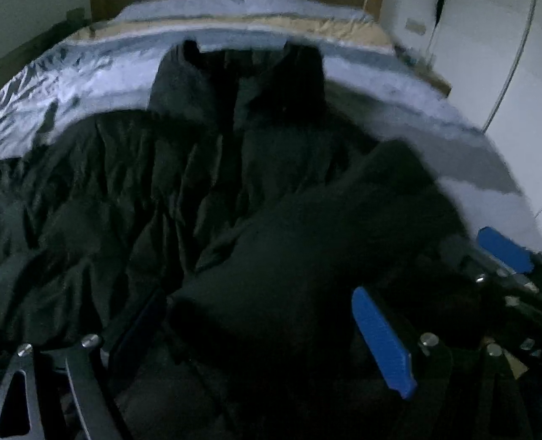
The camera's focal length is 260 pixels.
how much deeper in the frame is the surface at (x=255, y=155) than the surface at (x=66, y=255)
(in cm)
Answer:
12.1 cm
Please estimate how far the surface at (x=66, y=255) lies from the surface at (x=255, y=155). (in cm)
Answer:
22.4 cm
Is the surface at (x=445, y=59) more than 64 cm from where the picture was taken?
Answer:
yep
